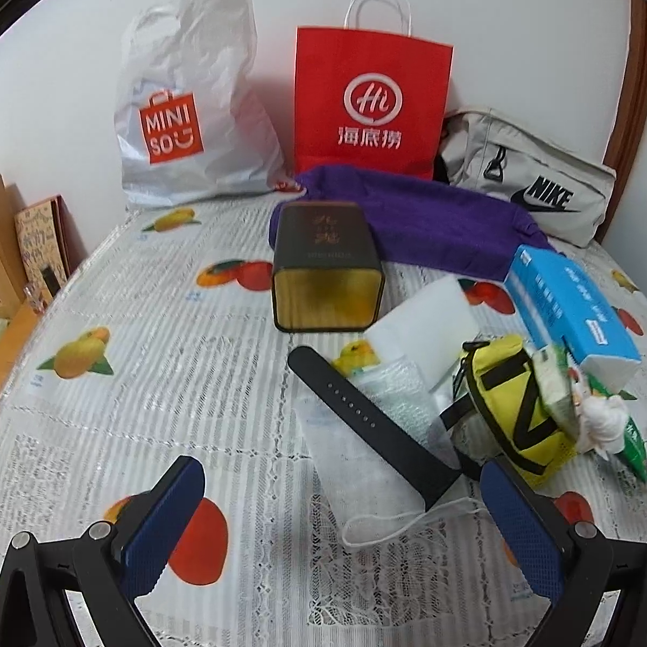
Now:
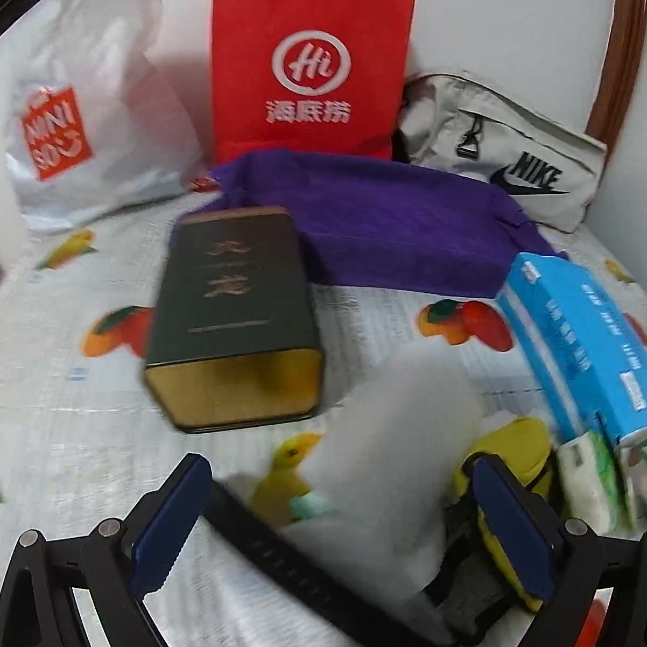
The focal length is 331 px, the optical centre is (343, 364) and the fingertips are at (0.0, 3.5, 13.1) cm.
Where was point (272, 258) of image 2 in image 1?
[352, 227]
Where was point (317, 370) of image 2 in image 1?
[376, 295]
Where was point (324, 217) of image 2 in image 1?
[380, 218]
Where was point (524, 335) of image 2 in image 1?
[521, 303]
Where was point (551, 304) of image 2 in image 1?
[538, 277]
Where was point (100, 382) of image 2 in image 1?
[214, 301]
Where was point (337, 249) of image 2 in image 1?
[390, 234]
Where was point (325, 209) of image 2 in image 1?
[381, 213]
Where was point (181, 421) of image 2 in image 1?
[281, 322]
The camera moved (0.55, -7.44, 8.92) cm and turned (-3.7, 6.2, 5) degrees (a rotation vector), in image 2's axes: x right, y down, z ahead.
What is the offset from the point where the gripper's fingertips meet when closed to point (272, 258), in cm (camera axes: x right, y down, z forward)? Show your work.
In image 1: (352, 227)
Lens distortion: too large to triangulate
Estimated depth: about 15.8 cm
Right of the camera: about -3.6 cm
Down from the camera: about -5.4 cm
Offset = (right, down, depth) - fingertips = (-3.6, -5.4, 15.8) - (0.0, 3.5, 13.1) = (-3.6, -8.9, 2.7) cm
Would the fingertips close on that exact spot? no
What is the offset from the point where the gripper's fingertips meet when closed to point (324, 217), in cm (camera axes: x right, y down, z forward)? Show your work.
In image 1: (380, 218)
Lens distortion: too large to triangulate
Estimated depth: about 29.8 cm
Right of the camera: about -1.9 cm
Down from the camera: about -14.3 cm
Offset = (right, down, depth) - fingertips = (-1.9, -14.3, 29.8) - (0.0, 3.5, 13.1) = (-1.9, -17.8, 16.7) cm
Would the fingertips close on that exact spot? no
